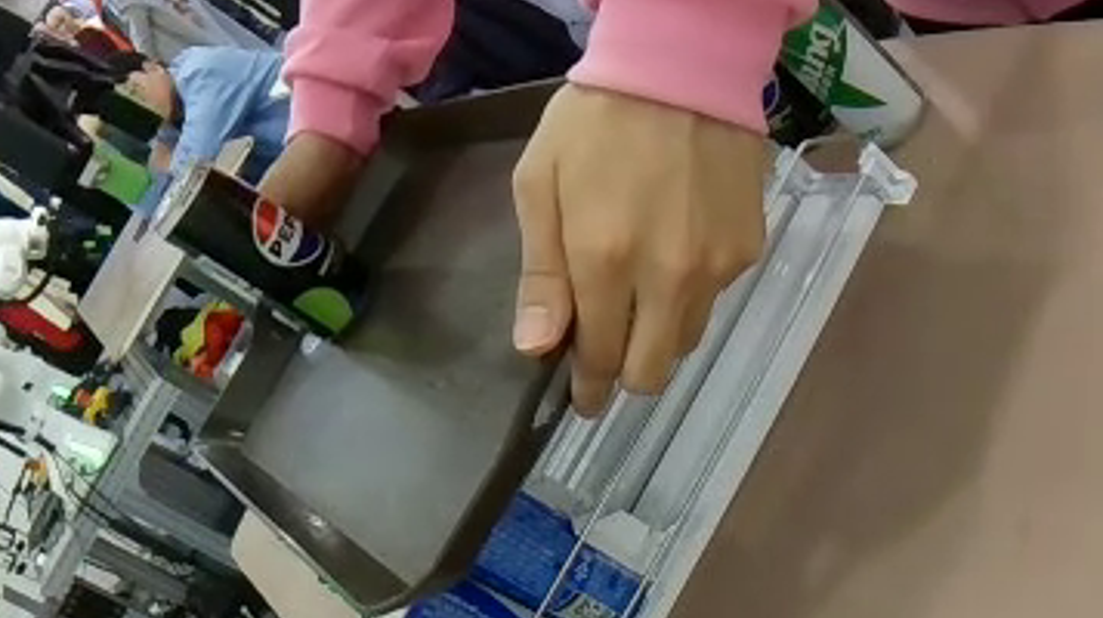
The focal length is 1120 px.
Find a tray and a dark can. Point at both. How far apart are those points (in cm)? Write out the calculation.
Tray: at (384, 443), depth ≈ 63.8 cm
Dark can: at (211, 217), depth ≈ 65.4 cm
Gap in the image plane ≈ 17.2 cm
Depth gap = 65.4 - 63.8 = 1.6 cm
Distance = √(gap in the image plane² + depth gap²) = √(17.2² + 1.6²) = 17.3 cm
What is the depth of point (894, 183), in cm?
60.3
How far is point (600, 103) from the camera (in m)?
0.425
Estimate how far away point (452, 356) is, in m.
0.614
